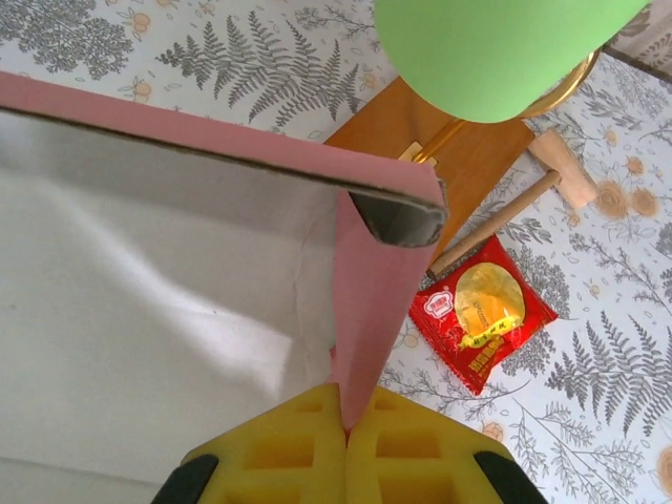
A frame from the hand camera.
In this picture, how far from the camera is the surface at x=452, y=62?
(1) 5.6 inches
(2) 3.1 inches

1

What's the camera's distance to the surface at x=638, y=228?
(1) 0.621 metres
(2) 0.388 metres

2

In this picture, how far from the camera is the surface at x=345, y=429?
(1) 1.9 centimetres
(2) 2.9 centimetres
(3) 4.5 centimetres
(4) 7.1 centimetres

4

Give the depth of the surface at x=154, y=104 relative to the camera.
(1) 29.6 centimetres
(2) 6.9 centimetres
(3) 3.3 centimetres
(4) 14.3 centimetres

1

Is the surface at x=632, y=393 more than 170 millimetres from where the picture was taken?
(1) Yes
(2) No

1

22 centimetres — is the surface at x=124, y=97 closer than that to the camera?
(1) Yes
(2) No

2

